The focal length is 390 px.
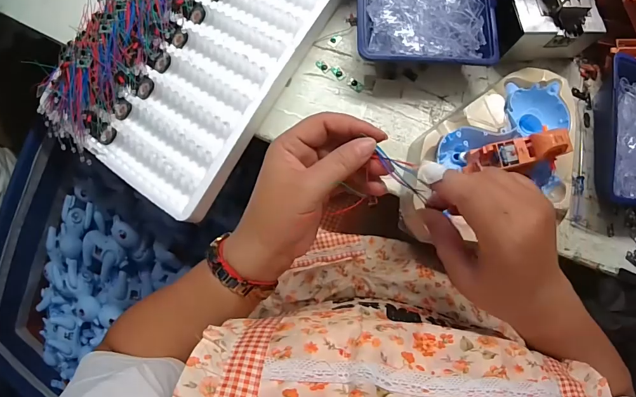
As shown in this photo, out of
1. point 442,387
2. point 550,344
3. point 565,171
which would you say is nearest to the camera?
point 442,387

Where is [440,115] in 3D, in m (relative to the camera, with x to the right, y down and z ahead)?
(0.128, -0.085, 0.386)

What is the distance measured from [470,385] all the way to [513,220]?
0.11 metres

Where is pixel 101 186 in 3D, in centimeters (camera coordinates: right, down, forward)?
(-50.7, -0.8, 81.8)

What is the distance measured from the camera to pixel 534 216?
21.2 cm

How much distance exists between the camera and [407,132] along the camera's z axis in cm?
38.7

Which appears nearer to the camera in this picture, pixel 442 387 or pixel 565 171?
pixel 442 387

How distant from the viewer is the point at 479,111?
337 millimetres

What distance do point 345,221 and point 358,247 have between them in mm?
42

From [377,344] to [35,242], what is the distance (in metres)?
1.00

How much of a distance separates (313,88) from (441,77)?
14.1cm

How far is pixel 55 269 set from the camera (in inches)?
31.76

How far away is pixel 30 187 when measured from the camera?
2.465 ft

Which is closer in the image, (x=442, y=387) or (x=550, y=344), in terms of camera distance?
(x=442, y=387)

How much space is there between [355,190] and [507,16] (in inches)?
9.43

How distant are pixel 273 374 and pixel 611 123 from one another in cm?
38.6

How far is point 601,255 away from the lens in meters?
0.36

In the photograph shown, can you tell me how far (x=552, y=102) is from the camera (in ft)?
1.13

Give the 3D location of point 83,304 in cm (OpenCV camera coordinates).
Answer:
(-54.5, 27.4, 77.7)

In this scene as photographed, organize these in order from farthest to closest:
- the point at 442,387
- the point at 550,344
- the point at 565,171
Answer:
the point at 565,171
the point at 550,344
the point at 442,387

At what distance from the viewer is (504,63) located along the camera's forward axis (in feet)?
1.28

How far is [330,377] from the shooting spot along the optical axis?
211 mm
